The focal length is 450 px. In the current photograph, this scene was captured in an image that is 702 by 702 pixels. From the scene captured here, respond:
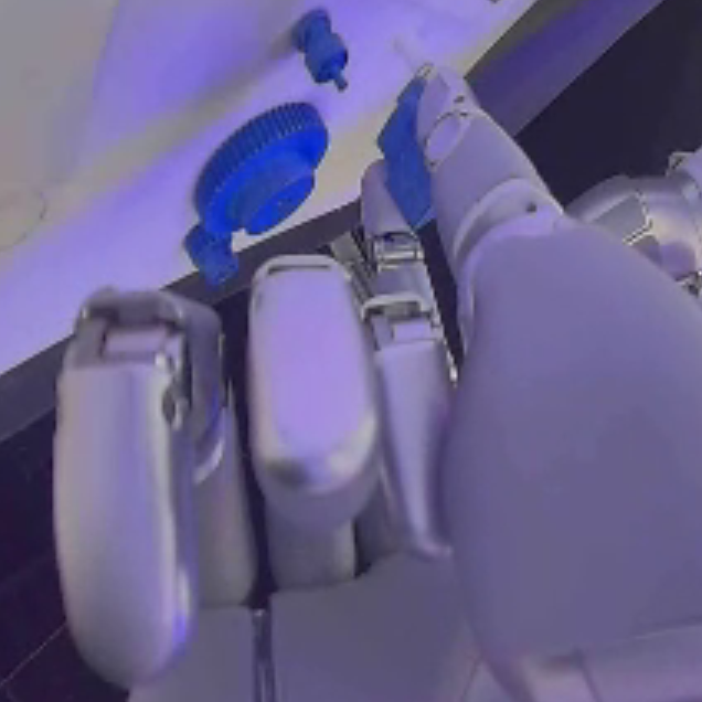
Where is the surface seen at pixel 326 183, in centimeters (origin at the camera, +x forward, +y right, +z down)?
(28.7, -1.8, -8.6)

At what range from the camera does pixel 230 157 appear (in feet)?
0.55

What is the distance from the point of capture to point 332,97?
0.19 m

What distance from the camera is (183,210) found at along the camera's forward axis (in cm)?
18.9

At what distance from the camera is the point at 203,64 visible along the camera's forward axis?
0.397 feet

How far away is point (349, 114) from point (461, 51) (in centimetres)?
7.4

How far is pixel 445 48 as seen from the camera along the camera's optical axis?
0.21 m

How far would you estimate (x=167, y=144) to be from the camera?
0.14 m

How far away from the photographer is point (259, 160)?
6.72 inches

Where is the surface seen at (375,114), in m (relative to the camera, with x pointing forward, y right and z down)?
(0.241, 0.010, -0.106)

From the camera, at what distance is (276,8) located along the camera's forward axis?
11.9 centimetres

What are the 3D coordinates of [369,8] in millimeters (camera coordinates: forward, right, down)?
(146, 1, -99)

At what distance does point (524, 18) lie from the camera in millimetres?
226
